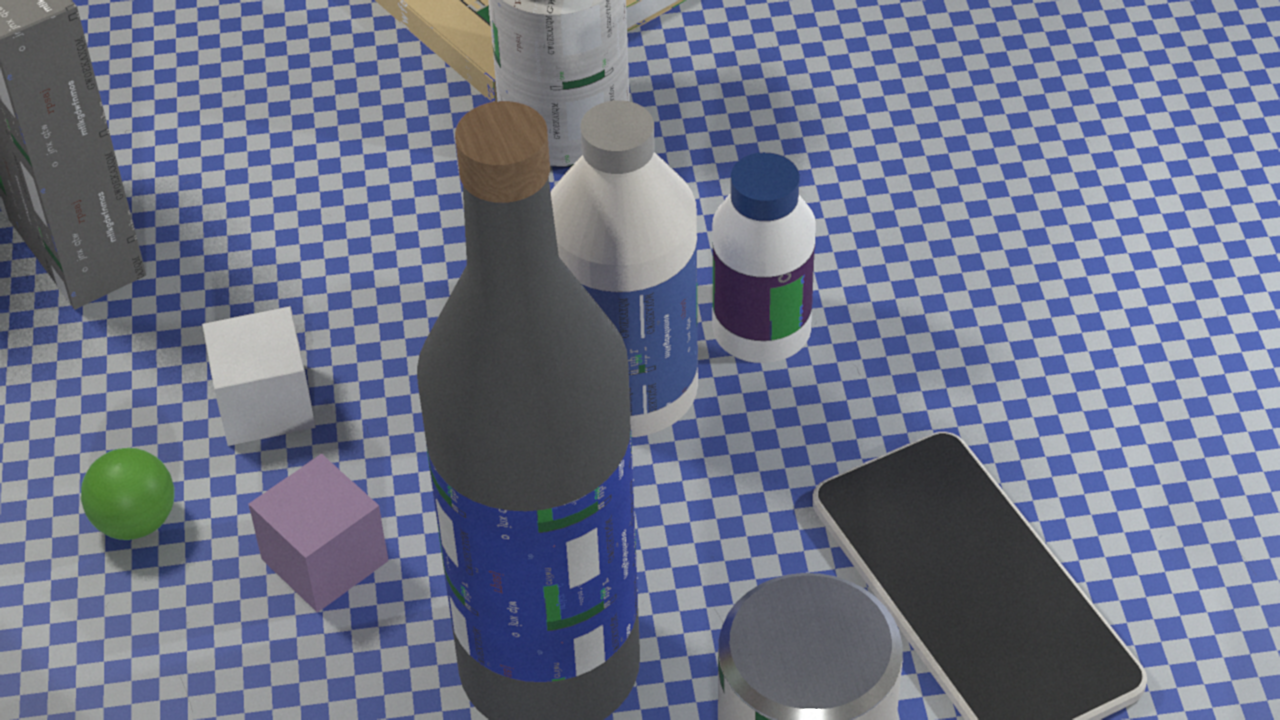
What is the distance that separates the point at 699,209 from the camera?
118.1 centimetres

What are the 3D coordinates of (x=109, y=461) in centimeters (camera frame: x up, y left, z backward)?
(-4.3, 22.6, -103.5)

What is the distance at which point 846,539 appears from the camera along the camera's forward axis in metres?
1.038

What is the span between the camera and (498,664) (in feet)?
3.126

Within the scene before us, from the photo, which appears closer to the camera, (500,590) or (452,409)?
(452,409)

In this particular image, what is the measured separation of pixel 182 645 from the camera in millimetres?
1019

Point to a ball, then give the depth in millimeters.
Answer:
[127, 493], 1028 millimeters

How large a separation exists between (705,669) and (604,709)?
48mm

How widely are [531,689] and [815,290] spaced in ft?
0.907

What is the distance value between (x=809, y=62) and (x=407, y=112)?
0.683 feet

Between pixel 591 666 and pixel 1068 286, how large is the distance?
0.328 m

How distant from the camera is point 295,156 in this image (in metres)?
1.212

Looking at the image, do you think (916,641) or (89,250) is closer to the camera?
(916,641)

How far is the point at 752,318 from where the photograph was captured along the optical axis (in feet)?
3.586

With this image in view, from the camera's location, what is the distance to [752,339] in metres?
1.104

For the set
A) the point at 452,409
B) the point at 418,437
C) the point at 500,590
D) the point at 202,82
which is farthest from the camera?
the point at 202,82

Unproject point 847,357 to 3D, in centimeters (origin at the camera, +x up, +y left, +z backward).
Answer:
(0.1, -9.6, -111.6)

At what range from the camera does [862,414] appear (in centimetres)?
109.4
